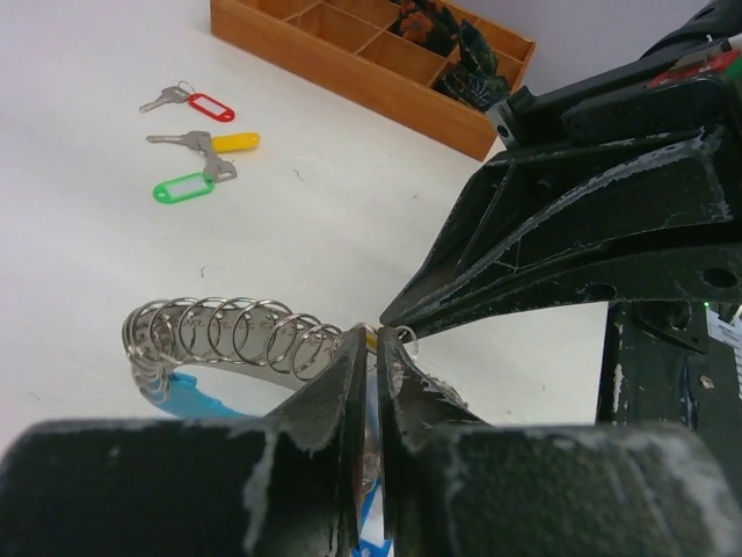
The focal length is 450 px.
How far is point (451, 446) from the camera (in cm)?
3.2
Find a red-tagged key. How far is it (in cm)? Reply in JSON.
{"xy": [211, 107], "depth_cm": 43.3}
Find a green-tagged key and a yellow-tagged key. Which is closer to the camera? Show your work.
Green-tagged key: pixel (183, 187), depth: about 36.2 cm
Yellow-tagged key: pixel (233, 142), depth: about 40.2 cm
Comparison: 36.2 < 40.2
Closer: green-tagged key
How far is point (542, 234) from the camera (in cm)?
14.0
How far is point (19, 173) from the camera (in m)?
0.332
